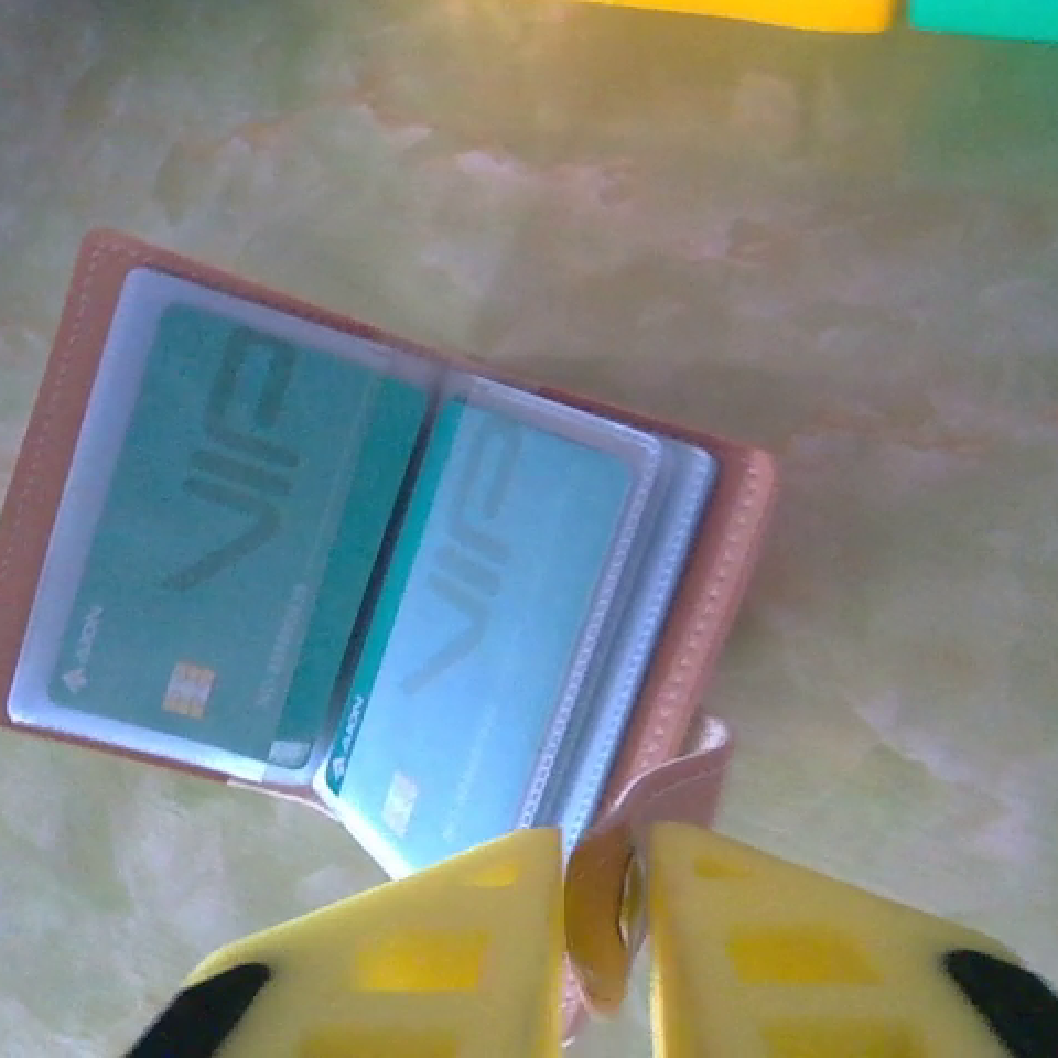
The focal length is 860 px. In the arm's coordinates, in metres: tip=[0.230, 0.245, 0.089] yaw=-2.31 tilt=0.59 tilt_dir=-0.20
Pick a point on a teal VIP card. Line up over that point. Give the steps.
Teal VIP card: pixel (267, 441)
Where the gripper would land: (606, 866)
Error right in the image ≈ -0.086 m
Error up in the image ≈ 0.061 m
Image right, in the arm's axes = (cos(yaw), sin(yaw)) = (cos(-2.31), sin(-2.31)) = (-0.674, -0.739)
Image up, in the arm's axes = (-sin(yaw), cos(yaw)) = (0.739, -0.674)
Move = error right · image right + error up · image up = -0.086 · (-0.674, -0.739) + 0.061 · (0.739, -0.674) = (0.103, 0.022) m
New position = tip + move = (0.230, 0.245) + (0.103, 0.022) = (0.333, 0.267) m
Distance to move = √(0.103² + 0.022²) = 0.105 m
Lined up before moving (within 0.02 m)? 0.105 ≥ 0.02, so no
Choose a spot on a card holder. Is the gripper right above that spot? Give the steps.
Card holder: pixel (27, 633)
Where the gripper would land: (606, 866)
Error right in the image ≈ -0.133 m
Error up in the image ≈ 0.024 m
Image right, in the arm's axes = (cos(yaw), sin(yaw)) = (cos(-2.31), sin(-2.31)) = (-0.674, -0.739)
Image up, in the arm's axes = (-sin(yaw), cos(yaw)) = (0.739, -0.674)
Move = error right · image right + error up · image up = -0.133 · (-0.674, -0.739) + 0.024 · (0.739, -0.674) = (0.107, 0.082) m
New position = tip + move = (0.230, 0.245) + (0.107, 0.082) = (0.337, 0.327) m
Distance to move = √(0.107² + 0.082²) = 0.135 m
Lined up (within 0.02 m)? 0.135 ≥ 0.02, so no
